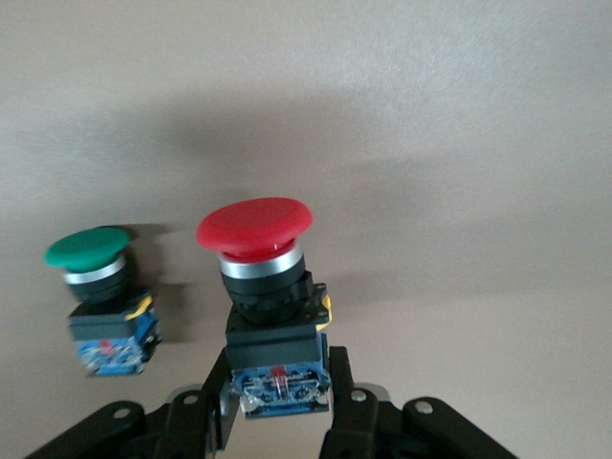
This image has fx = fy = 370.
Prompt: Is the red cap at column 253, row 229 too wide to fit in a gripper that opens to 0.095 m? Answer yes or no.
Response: No.

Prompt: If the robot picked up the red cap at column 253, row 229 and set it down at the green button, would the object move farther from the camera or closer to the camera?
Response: Farther.

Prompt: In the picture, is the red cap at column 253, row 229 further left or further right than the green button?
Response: Right.

